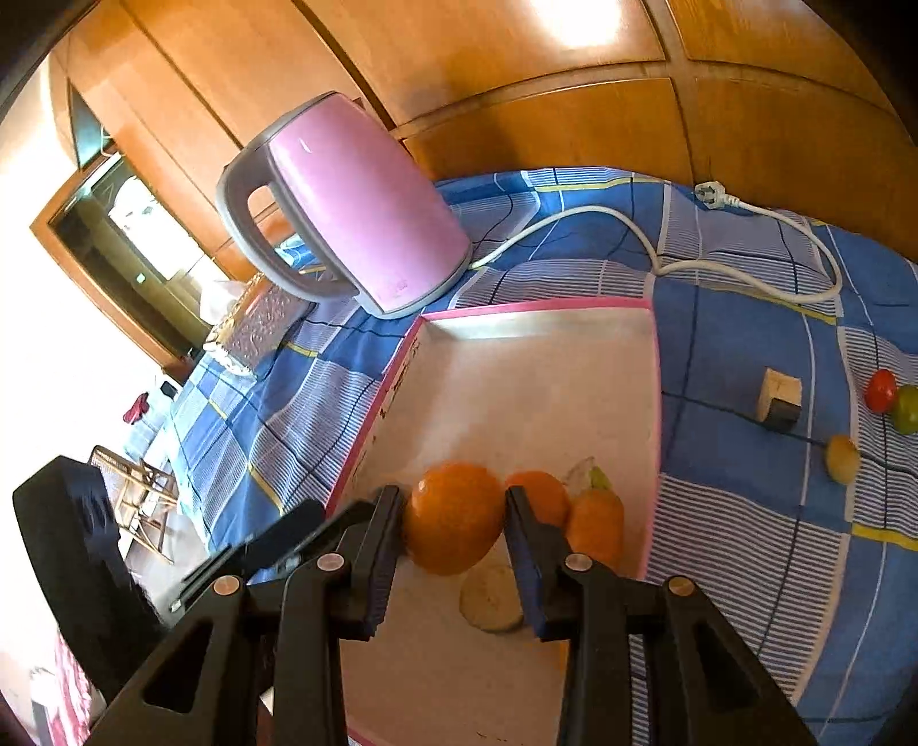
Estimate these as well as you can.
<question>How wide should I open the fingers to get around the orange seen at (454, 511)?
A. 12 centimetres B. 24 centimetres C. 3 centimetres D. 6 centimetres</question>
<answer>C. 3 centimetres</answer>
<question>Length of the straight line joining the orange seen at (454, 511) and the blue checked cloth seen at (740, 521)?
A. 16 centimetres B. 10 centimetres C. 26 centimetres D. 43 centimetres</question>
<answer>A. 16 centimetres</answer>
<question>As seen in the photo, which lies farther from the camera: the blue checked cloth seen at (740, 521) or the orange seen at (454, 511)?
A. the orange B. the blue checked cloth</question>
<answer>B. the blue checked cloth</answer>
